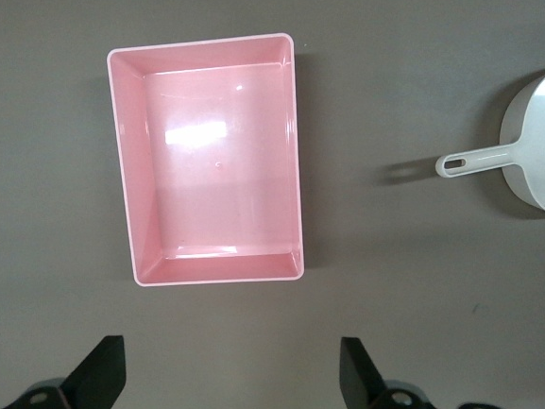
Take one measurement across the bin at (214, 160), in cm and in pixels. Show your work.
True span ~ 32.5 cm
Edges: (199, 42), (212, 281)
Span in the image = sqrt((212 - 199)**2 + (281 - 42)**2) = 239 px
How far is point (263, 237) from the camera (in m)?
0.600
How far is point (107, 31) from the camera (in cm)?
55.9
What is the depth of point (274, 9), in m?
0.543
